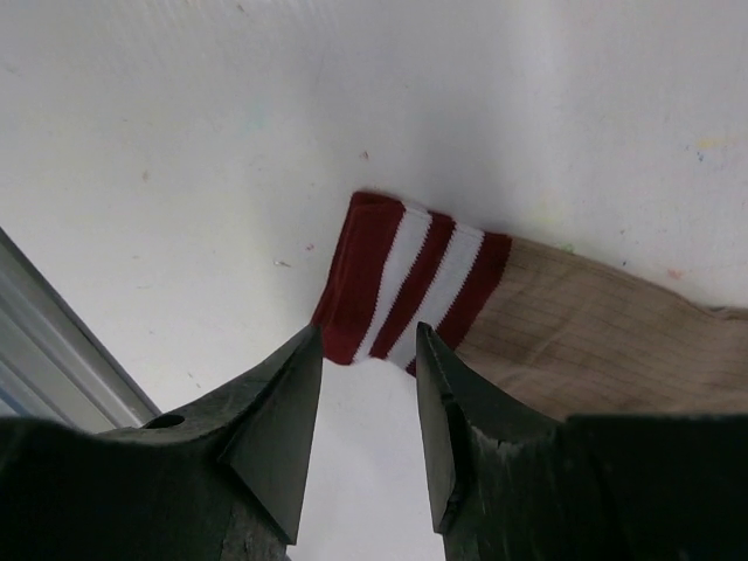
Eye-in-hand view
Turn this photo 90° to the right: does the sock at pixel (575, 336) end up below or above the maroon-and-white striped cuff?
Below
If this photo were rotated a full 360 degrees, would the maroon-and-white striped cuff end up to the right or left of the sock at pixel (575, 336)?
Left
